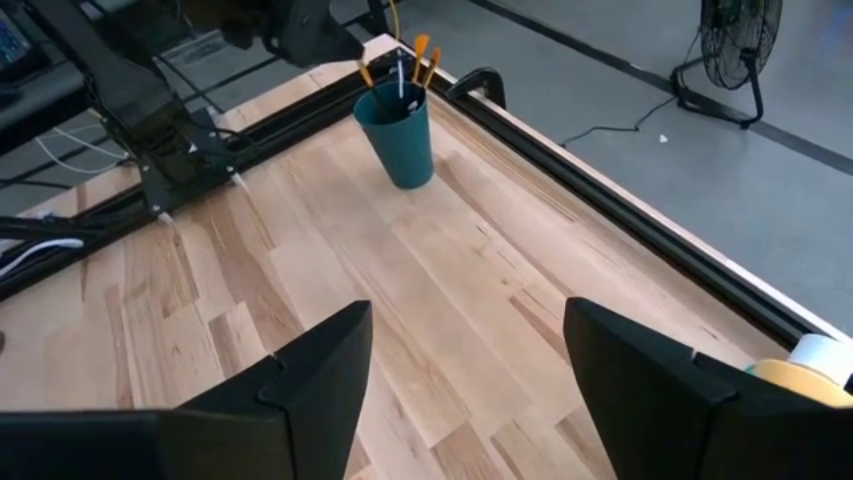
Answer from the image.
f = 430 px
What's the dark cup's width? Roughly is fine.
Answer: 7 cm
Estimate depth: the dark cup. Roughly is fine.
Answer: 45 cm
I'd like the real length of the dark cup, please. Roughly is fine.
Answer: 12 cm
